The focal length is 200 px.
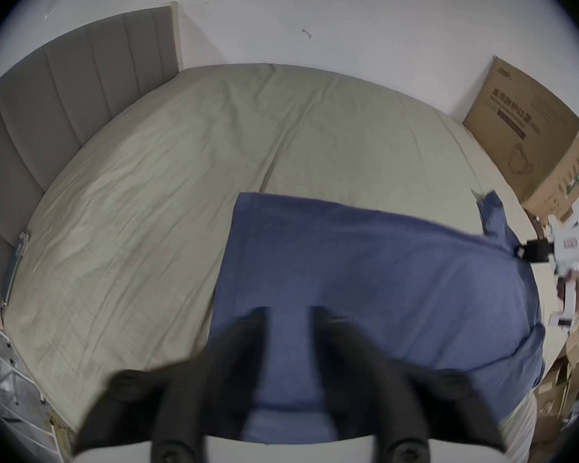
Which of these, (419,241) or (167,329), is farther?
(419,241)

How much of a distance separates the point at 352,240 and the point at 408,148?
0.30 m

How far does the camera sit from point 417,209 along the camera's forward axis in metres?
0.26

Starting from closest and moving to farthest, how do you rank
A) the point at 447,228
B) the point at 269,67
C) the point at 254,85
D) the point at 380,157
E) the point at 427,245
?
the point at 427,245
the point at 447,228
the point at 380,157
the point at 254,85
the point at 269,67

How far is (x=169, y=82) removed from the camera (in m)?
0.52

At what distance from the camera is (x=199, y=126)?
31.6 centimetres

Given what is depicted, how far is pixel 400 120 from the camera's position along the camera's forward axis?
441 mm

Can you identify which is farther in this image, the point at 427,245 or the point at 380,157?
the point at 380,157

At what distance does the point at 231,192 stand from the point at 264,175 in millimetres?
51

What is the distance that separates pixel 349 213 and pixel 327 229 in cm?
4.0

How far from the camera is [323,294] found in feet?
0.55

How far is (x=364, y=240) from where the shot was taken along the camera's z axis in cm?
21.1

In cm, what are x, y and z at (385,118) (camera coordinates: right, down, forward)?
(25.3, -29.9, 42.4)

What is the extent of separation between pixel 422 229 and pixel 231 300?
25.8cm

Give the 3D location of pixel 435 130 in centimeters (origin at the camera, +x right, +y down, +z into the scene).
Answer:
(48.2, -33.1, 47.4)

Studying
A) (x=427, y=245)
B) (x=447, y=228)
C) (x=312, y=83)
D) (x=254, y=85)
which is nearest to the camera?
(x=427, y=245)

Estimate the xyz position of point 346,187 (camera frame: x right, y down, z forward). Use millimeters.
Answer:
(79, -61, 261)

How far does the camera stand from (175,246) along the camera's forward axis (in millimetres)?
191

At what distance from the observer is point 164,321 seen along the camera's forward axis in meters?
0.15

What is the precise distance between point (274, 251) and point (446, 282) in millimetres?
208

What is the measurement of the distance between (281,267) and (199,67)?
995 millimetres

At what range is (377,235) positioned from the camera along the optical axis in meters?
0.22

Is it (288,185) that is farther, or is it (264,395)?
(288,185)
